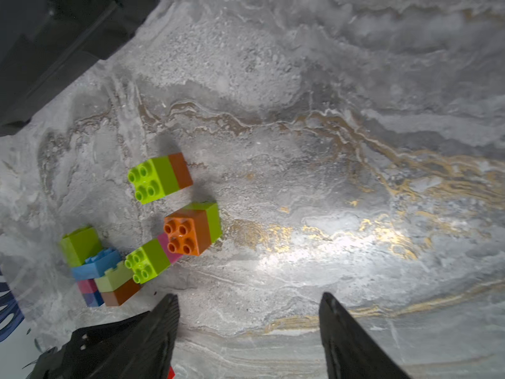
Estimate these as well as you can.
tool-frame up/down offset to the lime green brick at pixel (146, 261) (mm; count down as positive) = +70
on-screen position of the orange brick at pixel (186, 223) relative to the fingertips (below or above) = above
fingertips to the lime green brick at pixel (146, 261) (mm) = 157
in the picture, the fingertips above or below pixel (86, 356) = above
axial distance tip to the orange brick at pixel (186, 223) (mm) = 80
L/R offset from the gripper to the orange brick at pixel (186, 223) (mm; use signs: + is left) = +54
